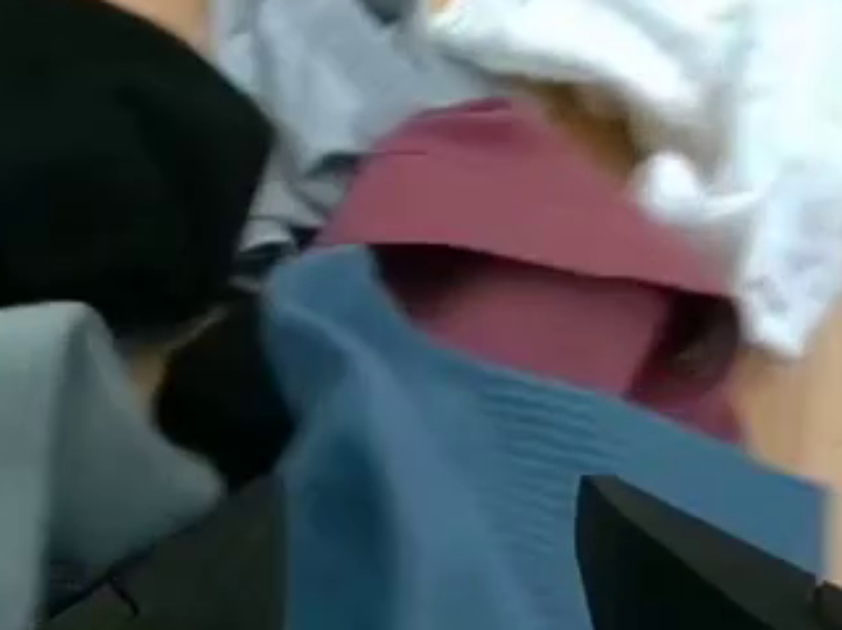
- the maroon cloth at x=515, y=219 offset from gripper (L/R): right 37 mm
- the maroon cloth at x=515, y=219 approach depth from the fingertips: 146 mm
